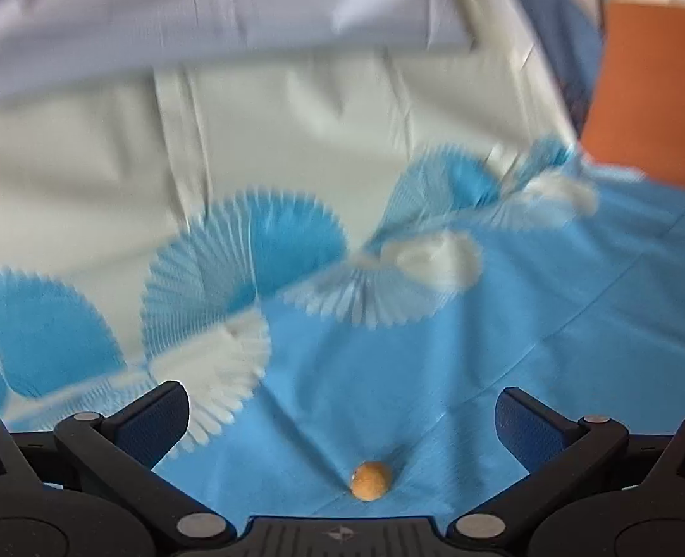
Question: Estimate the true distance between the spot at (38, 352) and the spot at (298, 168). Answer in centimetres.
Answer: 34.9cm.

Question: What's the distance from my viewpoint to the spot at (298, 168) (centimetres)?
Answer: 53.0cm.

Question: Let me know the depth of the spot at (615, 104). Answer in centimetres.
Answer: 76.5cm.

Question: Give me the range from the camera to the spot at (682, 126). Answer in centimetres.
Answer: 65.5cm.

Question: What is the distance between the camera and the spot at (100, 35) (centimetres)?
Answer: 38.4cm.

